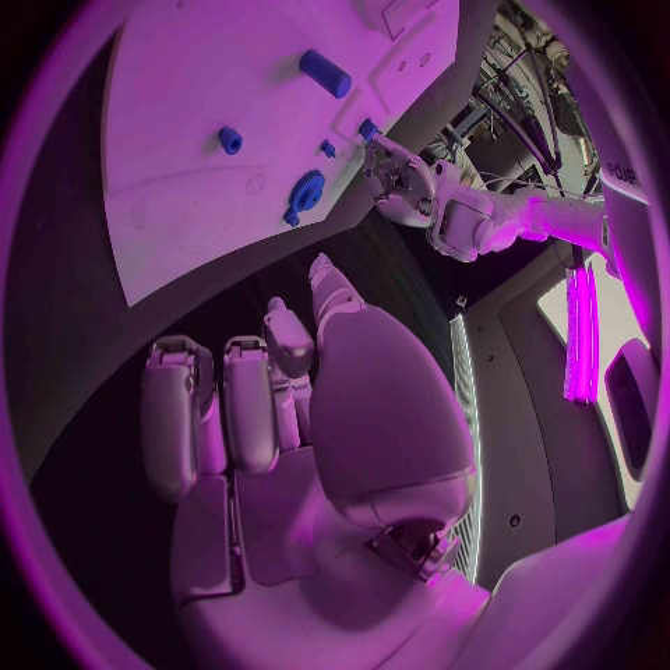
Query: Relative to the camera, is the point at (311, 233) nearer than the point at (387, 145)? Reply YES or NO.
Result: NO.
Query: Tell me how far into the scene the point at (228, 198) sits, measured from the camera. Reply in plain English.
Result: The range from the camera to the point at (228, 198) is 15cm.
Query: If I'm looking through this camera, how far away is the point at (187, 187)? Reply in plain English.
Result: The camera depth at the point at (187, 187) is 10cm.
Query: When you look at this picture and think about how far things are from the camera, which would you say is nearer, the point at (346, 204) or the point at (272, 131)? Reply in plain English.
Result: Looking at the point at (346, 204) and the point at (272, 131), what sits nearer the lens is the point at (272, 131).
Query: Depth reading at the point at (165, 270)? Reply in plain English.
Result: Measured from the camera, the point at (165, 270) is 14cm away.
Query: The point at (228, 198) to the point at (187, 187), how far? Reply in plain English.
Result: The actual distance between the point at (228, 198) and the point at (187, 187) is close to 5cm.
